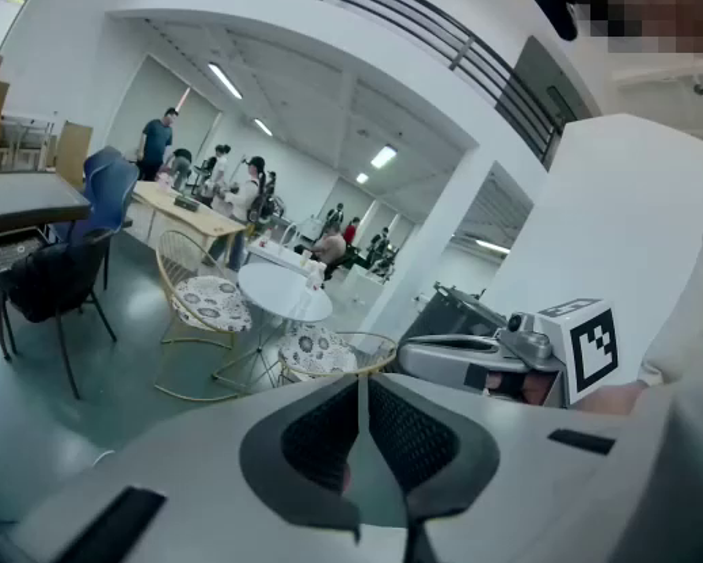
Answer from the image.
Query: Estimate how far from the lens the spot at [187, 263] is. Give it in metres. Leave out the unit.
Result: 1.77
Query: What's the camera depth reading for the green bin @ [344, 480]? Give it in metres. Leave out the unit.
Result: not visible
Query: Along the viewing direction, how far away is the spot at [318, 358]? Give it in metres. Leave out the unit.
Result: 1.00
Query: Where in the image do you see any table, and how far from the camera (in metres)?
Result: [288, 290], 1.03 m
